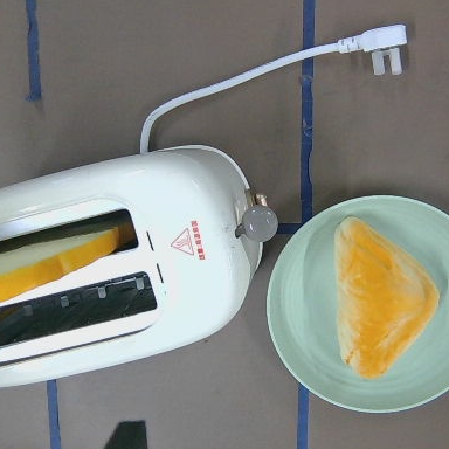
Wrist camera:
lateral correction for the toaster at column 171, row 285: Left
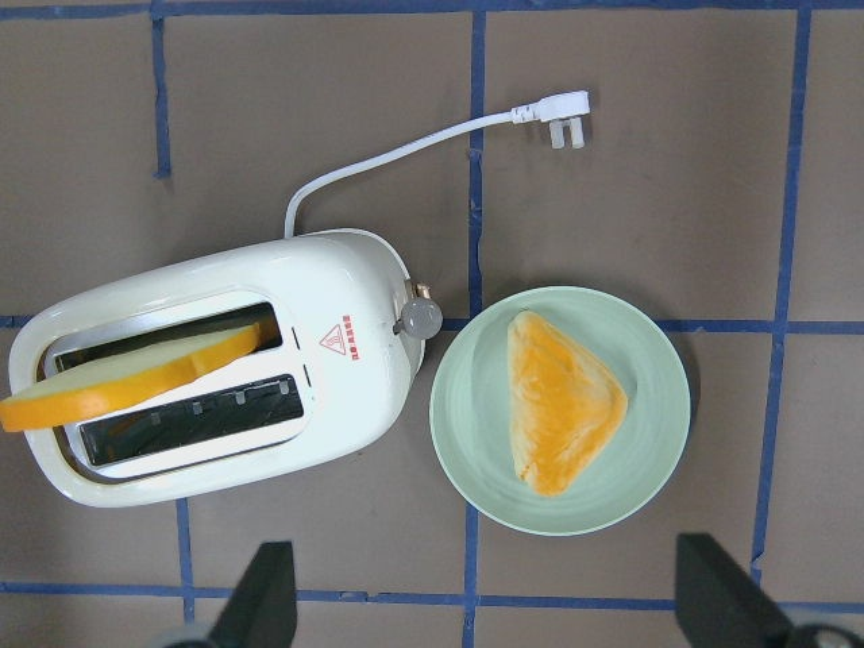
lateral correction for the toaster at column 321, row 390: Left
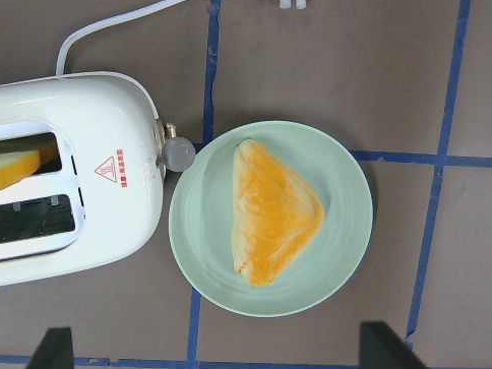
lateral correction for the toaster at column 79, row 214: Left
